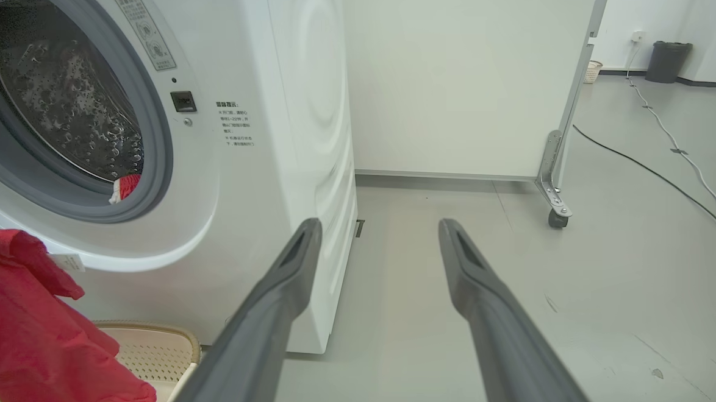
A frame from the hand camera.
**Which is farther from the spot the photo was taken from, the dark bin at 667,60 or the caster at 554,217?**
the dark bin

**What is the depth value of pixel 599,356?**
496 millimetres

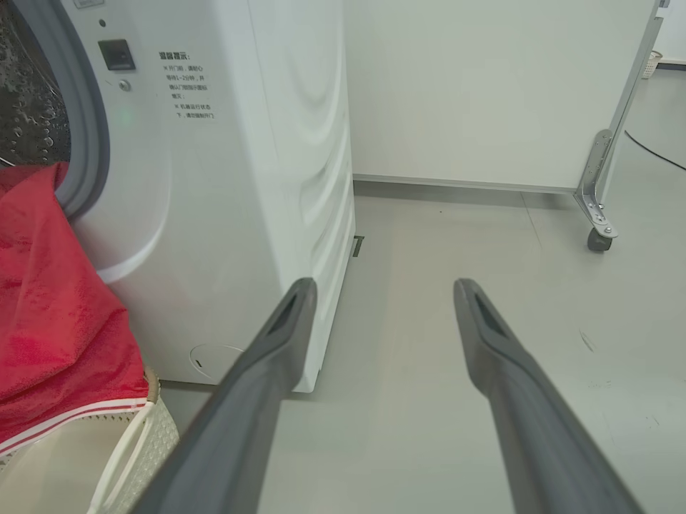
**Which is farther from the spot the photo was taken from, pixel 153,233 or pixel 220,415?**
pixel 153,233

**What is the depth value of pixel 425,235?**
891 millimetres

